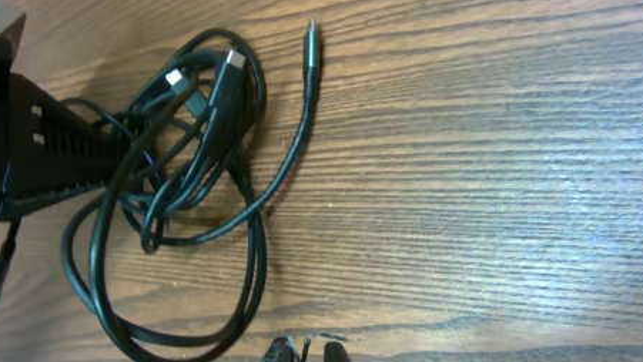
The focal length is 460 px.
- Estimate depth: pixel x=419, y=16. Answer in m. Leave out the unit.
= 0.222
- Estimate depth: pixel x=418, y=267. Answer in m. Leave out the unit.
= 0.198
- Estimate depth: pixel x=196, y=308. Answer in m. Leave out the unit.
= 0.258
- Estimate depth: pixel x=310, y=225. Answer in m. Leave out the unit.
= 0.230
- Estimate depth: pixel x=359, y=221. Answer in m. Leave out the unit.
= 0.216
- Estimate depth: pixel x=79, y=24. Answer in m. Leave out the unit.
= 0.383
